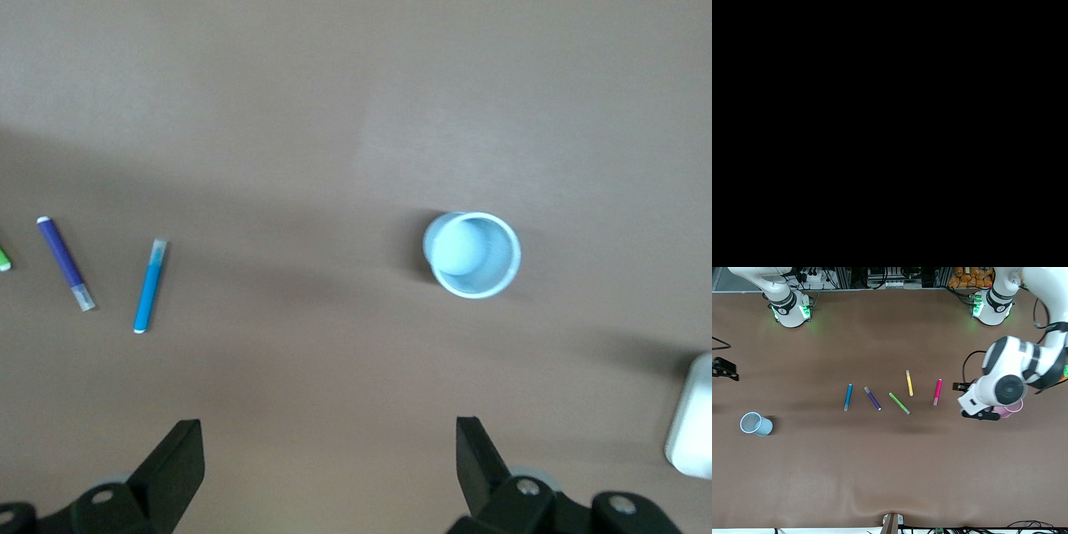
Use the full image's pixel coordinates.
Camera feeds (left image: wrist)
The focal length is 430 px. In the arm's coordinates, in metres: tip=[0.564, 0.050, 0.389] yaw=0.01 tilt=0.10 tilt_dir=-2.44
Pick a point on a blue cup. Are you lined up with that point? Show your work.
Blue cup: pixel (472, 256)
Where the gripper would land: (371, 259)
Error right in the picture ≈ 0.125 m
Error up in the picture ≈ 0.005 m
Picture right, in the arm's axes = (cos(yaw), sin(yaw)) = (cos(0.01), sin(0.01)) = (1.000, 0.010)
Picture up, in the arm's axes = (-sin(yaw), cos(yaw)) = (-0.010, 1.000)
Move = error right × picture right + error up × picture up = 0.125 × (1.000, 0.010) + 0.005 × (-0.010, 1.000) = (0.125, 0.006) m
Goal = tip + move = (0.564, 0.050) + (0.125, 0.006) = (0.689, 0.056) m
Distance to move = √(0.125² + 0.006²) = 0.125 m
Lined up (within 0.02 m)? 0.125 ≥ 0.02, so no
